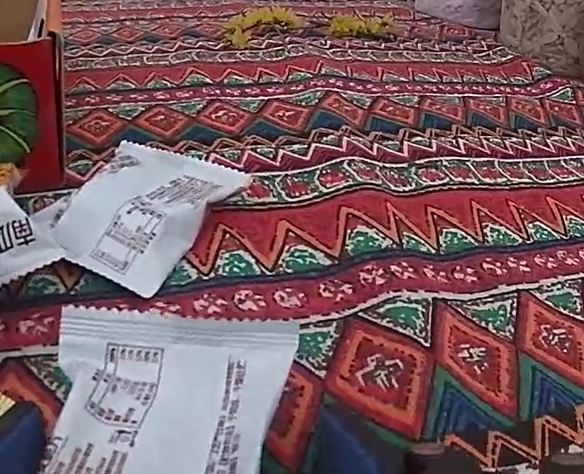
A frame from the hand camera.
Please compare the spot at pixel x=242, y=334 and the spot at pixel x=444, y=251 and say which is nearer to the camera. spot at pixel x=242, y=334
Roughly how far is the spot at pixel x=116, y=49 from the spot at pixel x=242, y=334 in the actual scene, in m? 0.372
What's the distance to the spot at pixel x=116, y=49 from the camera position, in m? 0.469
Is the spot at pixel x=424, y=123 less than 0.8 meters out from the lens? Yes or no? yes
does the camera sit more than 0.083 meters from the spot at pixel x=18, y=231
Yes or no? yes
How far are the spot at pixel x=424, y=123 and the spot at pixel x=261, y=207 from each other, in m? 0.152
